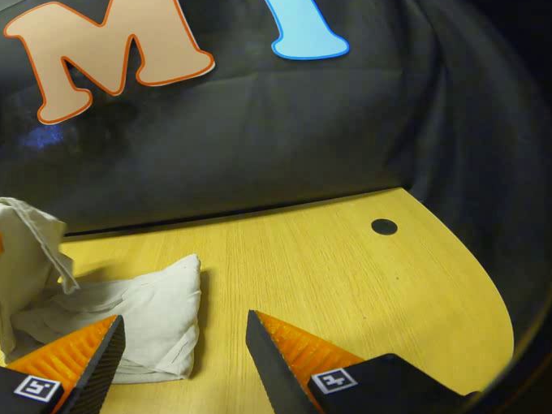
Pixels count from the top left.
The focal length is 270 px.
### Which is the more distant of pixel (x=278, y=92) and the smooth wood-grain table at (x=351, y=302)? Use a full sentence.
Comparing pixel (x=278, y=92) with the smooth wood-grain table at (x=351, y=302), the object at greater depth is pixel (x=278, y=92).

### the depth at pixel (x=32, y=126)? Tell me briefly.
The range from the camera to pixel (x=32, y=126) is 0.343 meters.

### Depth to pixel (x=213, y=18), please. Tell me briefly.
The range from the camera to pixel (x=213, y=18) is 0.346 meters.

### Determine whether pixel (x=239, y=178) or pixel (x=254, y=19) is closer to the camera. Use a full sentence.
Weighing pixel (x=239, y=178) against pixel (x=254, y=19) for camera distance, the nearer is pixel (x=254, y=19).

